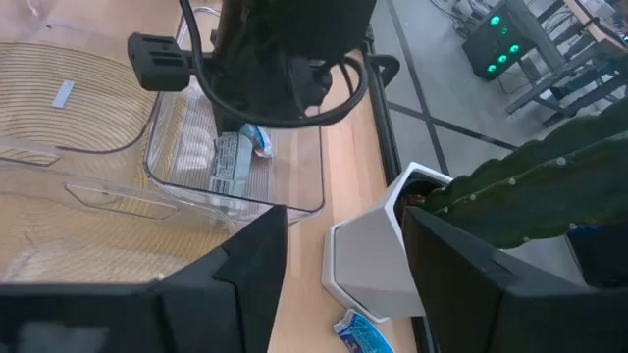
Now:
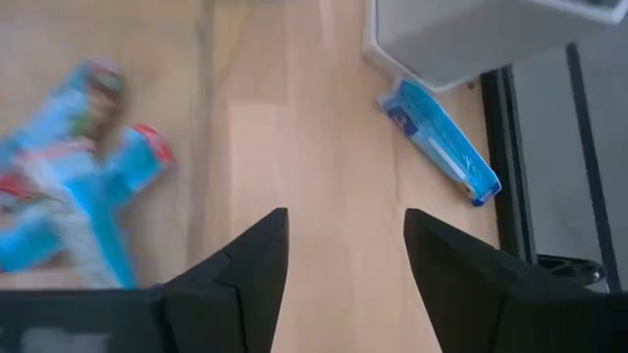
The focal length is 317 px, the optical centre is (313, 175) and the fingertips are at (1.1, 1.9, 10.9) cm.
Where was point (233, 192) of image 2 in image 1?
out of view
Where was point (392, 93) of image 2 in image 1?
[346, 323]
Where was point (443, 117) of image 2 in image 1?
[386, 348]
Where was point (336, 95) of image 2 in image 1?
[300, 322]
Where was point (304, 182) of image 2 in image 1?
out of view
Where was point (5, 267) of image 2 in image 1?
out of view
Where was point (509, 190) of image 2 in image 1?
out of view
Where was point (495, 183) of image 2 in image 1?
out of view
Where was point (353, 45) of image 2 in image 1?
[314, 276]
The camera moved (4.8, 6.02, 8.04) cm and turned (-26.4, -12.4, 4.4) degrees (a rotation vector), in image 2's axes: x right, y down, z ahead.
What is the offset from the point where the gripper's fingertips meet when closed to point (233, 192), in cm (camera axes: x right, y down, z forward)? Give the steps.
Same point in image 1: out of view, so can't triangulate
Estimated depth ≈ 24.9 cm
Right of the camera = (x − centre x) × depth / focal length = (233 − 313) × 24.9 / 317 = -6.3 cm
Down from the camera = (y − centre y) × depth / focal length = (192 − 175) × 24.9 / 317 = 1.3 cm
From the fingertips = (right, down, depth) − fingertips = (-6.3, 1.3, 24.9) − (1.1, 1.9, 10.9) = (-7.4, -0.6, 14.0) cm
Between the fingers? no
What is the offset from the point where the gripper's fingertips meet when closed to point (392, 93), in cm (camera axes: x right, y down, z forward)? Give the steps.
Same point in image 1: (346, 323)
Lens distortion: small
Without the rotation = (346, 323) rotated by (26.4, 12.4, -4.4) degrees = (418, 165)
Shift in y = 165 − 93 = 72 px
Pixels from centre = 165 − 175 = -10 px
Depth = (focal length × move down − pixels from centre × move ahead) / shift = (317 × 6.02 − (-10) × 8.04) / 72 = (1908.34 − (-80.4)) / 72 = 1988.74 / 72 = 27.6 cm
Right of the camera = (x − centre x) × depth / focal length = (392 − 313) × 27.6 / 317 = 6.9 cm
Down from the camera = (y − centre y) × depth / focal length = (93 − 175) × 27.6 / 317 = -7.1 cm
From the fingertips = (right, down, depth) − fingertips = (6.9, -7.1, 27.6) − (1.1, 1.9, 10.9) = (5.8, -9.0, 16.7) cm
Between the fingers? no
